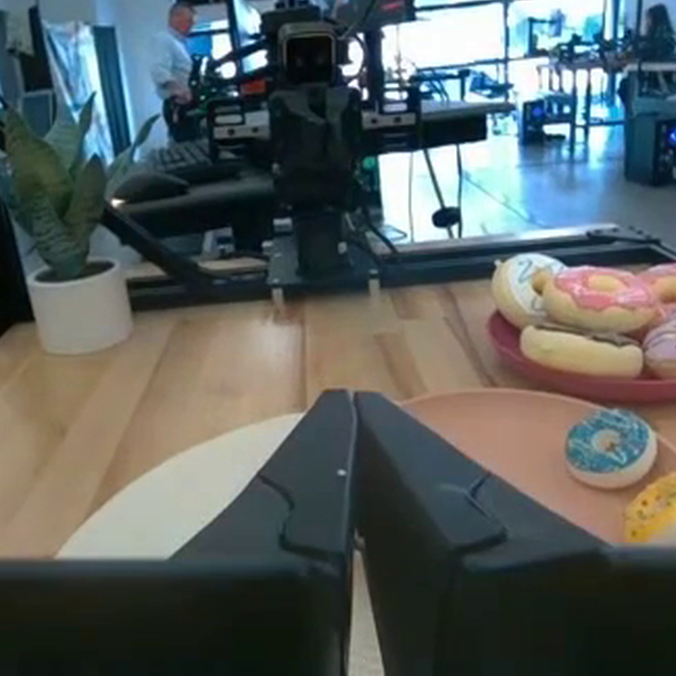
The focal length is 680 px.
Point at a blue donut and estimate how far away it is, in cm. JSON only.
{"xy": [612, 437], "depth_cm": 37.7}
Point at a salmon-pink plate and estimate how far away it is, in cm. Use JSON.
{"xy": [643, 391], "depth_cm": 45.2}
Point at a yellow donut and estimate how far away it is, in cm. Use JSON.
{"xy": [670, 512], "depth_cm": 30.2}
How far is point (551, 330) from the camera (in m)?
0.481
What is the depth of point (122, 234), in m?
0.734
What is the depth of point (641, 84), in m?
4.412
